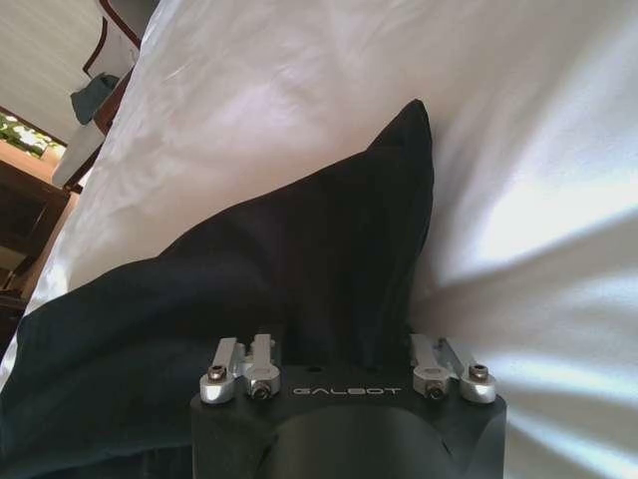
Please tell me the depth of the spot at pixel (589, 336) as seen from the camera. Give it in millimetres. That's 123 millimetres.
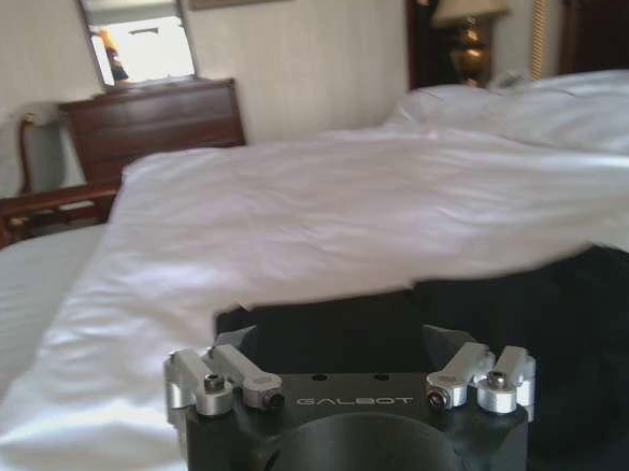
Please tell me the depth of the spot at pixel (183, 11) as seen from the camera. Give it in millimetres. That's 3118 millimetres.
